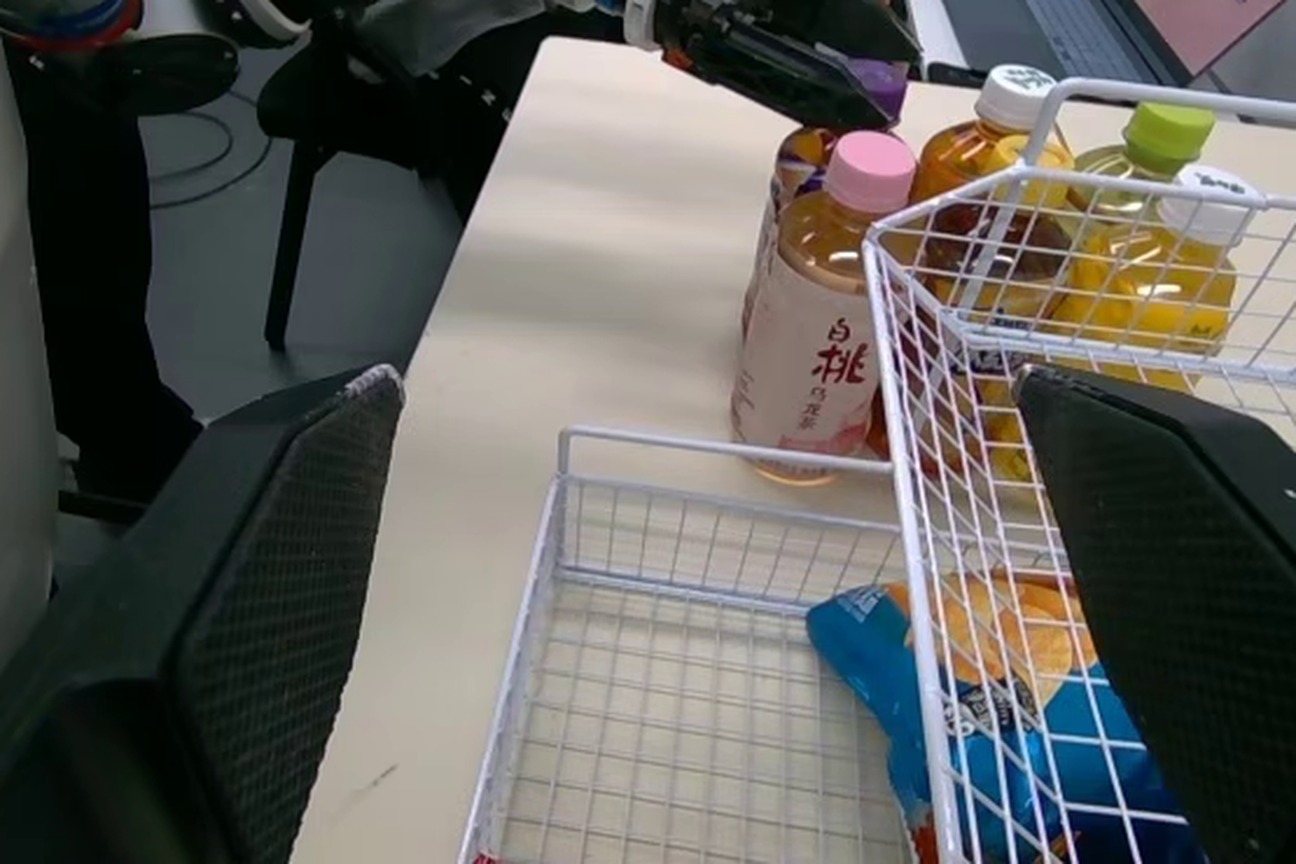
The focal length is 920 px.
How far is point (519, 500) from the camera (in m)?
0.397
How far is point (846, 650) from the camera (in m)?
0.328
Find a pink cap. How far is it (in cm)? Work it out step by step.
Pixel: (872, 169)
Edges: (831, 158), (911, 185)
Size in pixels = √((911 − 831)² + (185 − 158)²) = 84 px
True size ≈ 3.1 cm
Distance = focal length × true size ÷ size in pixels = 920 × 3.1 ÷ 84 = 34.0 cm
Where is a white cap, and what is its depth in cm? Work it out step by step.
Pixel: (1012, 94)
Edges: (1000, 127), (1026, 67)
Size in pixels = √((1026 − 1000)² + (127 − 67)²) = 65 px
True size ≈ 2.9 cm
Distance = focal length × true size ÷ size in pixels = 920 × 2.9 ÷ 65 = 41.0 cm
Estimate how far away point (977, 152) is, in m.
0.401
